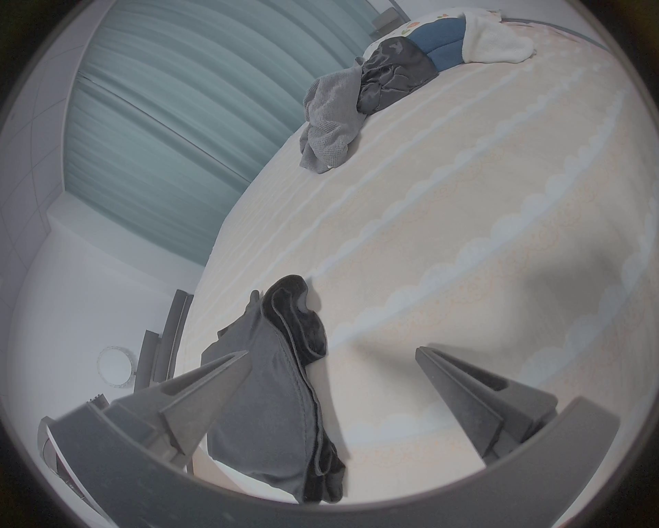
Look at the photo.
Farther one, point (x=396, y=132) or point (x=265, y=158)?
Point (x=265, y=158)
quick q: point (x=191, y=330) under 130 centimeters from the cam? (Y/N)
Y
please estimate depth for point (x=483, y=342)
7.2 centimeters
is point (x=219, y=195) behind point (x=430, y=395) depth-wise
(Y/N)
Y
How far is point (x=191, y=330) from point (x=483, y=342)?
92.2 centimeters
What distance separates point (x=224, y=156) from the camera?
122.4 centimeters
